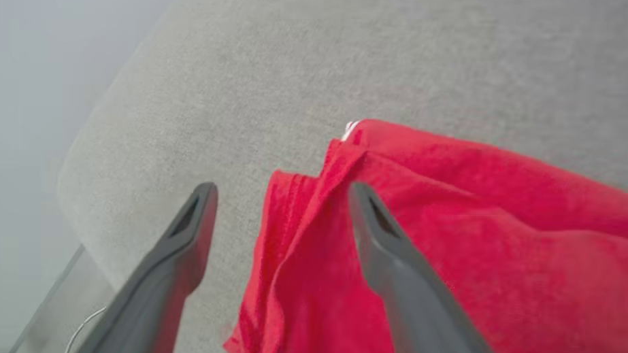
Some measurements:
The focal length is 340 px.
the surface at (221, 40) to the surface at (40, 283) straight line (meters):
1.16
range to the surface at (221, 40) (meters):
0.36
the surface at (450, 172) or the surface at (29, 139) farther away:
surface at (29, 139)
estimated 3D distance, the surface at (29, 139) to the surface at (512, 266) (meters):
1.05
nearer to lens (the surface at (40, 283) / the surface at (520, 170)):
surface at (520, 170)
